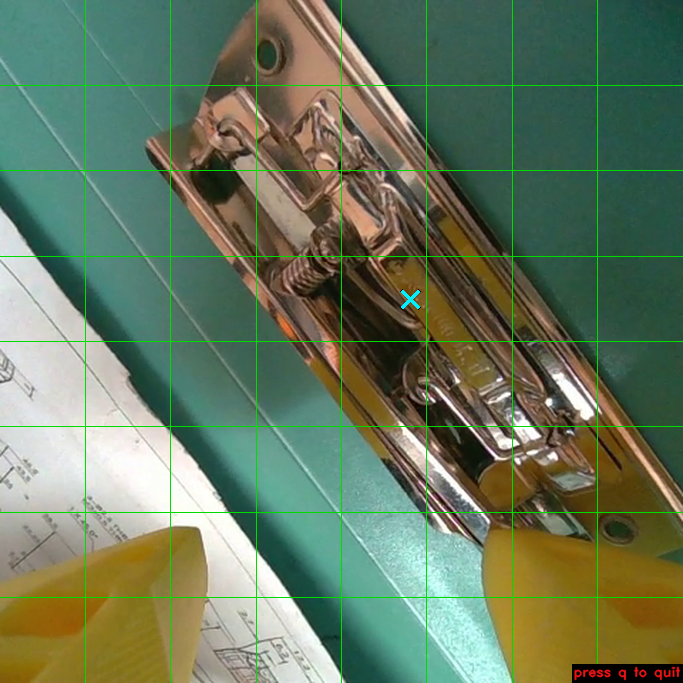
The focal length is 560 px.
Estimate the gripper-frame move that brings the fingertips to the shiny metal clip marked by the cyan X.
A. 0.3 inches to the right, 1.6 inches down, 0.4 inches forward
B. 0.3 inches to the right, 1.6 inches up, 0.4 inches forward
B
